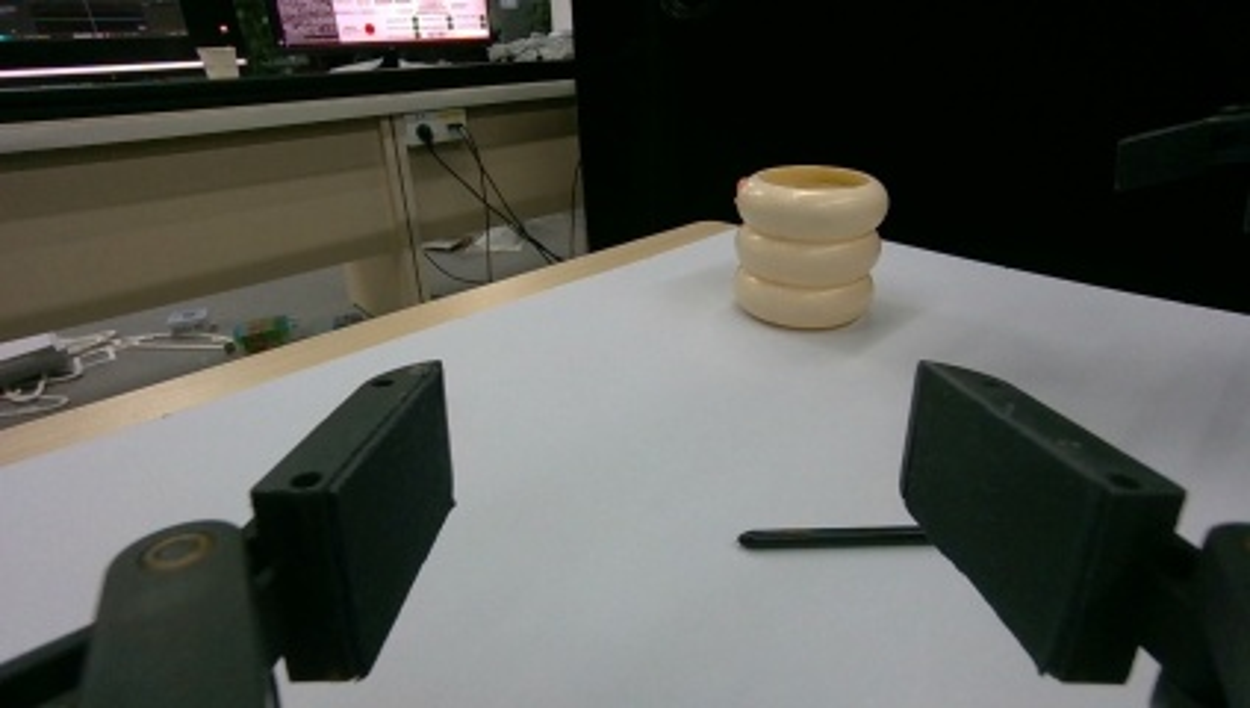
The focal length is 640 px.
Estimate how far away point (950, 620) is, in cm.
23.8
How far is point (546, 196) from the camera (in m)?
1.940
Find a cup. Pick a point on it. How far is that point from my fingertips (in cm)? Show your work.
Where the fingertips would meet: pixel (679, 396), depth ≈ 11.4 cm
Cup: pixel (815, 207), depth ≈ 41.3 cm
Ahead = object depth - fingertip depth = 41.3 - 11.4 = 29.9 cm
Right of the fingertips ≈ 11.3 cm
Down from the fingertips ≈ -10.2 cm
Total distance = sqrt(ahead^2 + right^2 + down^2) = sqrt(29.9^2 + 11.3^2 + (-10.2)^2) = 33.6 cm
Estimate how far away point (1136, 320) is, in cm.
46.8
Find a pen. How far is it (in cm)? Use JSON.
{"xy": [856, 538], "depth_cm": 27.1}
